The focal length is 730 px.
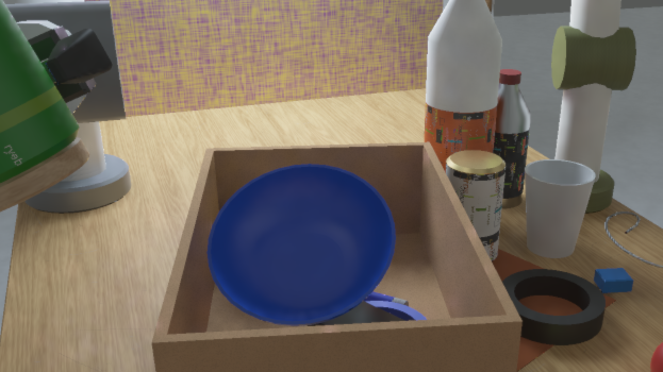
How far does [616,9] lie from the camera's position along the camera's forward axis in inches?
34.79

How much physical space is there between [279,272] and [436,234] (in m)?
0.221

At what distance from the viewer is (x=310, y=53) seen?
1411 millimetres

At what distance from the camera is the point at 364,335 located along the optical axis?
51.1 cm

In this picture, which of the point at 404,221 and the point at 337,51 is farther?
the point at 337,51

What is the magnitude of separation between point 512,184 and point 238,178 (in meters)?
0.363

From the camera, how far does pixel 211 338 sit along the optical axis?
50.5 cm

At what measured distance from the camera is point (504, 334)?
518mm

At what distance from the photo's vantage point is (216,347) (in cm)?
50.7

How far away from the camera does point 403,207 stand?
2.904 feet

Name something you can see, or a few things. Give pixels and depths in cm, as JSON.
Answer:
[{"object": "bowl", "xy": [301, 244], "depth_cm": 65.1}]

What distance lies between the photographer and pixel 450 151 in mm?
875

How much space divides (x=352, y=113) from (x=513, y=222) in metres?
0.509

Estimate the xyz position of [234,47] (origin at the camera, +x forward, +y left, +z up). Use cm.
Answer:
(136.3, 17.6, 25.4)

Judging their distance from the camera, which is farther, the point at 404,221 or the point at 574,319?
the point at 404,221

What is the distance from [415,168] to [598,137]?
0.857 feet

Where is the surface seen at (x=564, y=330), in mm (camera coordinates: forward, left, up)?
(676, -222, -137)
